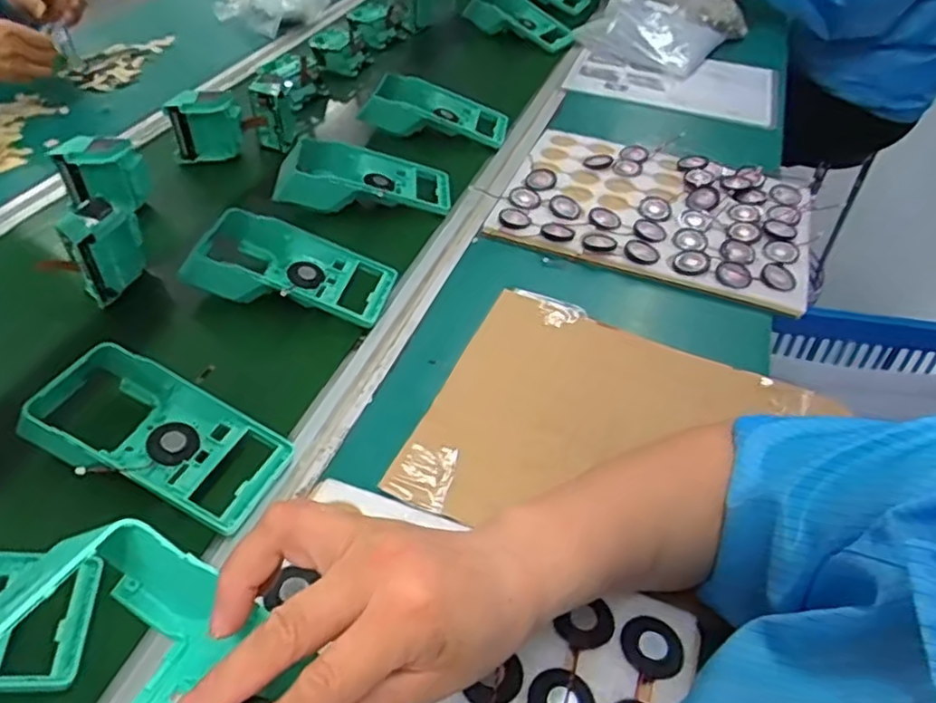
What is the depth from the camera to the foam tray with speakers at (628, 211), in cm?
74.1
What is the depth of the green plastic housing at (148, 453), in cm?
48.1
